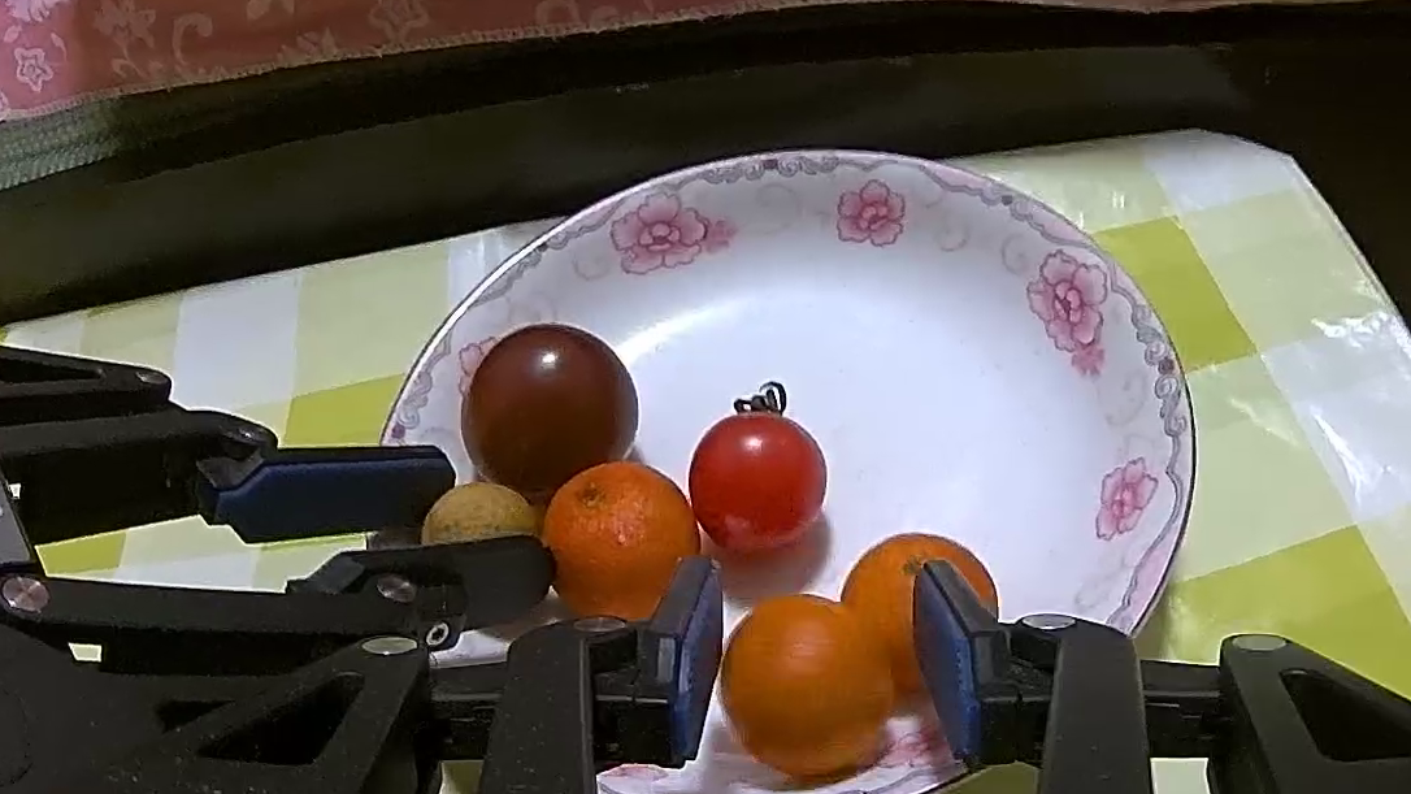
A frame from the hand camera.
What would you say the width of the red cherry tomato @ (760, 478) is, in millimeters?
30
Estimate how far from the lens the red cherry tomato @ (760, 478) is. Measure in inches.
7.9
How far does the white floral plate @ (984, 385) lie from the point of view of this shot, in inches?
9.4
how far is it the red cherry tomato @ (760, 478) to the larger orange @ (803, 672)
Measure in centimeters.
5.2
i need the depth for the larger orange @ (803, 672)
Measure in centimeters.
15.6
